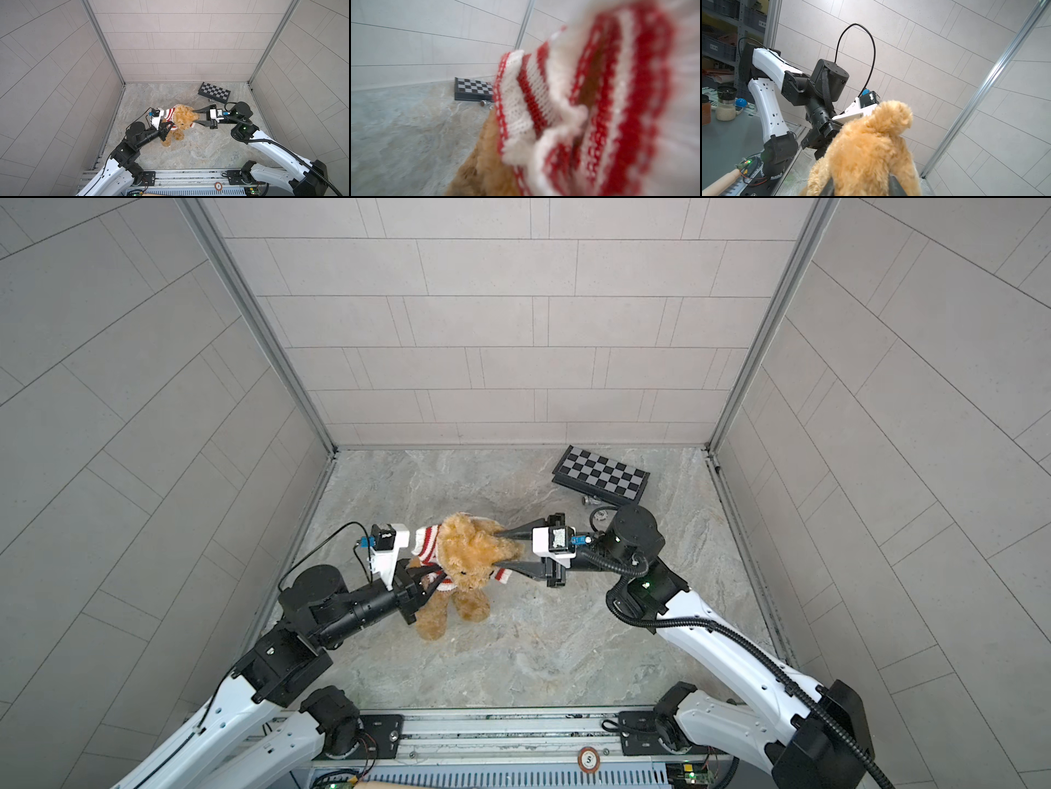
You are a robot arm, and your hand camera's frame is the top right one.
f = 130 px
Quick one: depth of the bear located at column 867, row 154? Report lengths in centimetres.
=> 8.5
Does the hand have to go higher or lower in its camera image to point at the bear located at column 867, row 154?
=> up
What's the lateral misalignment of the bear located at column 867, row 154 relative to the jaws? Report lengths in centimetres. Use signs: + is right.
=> +0.6
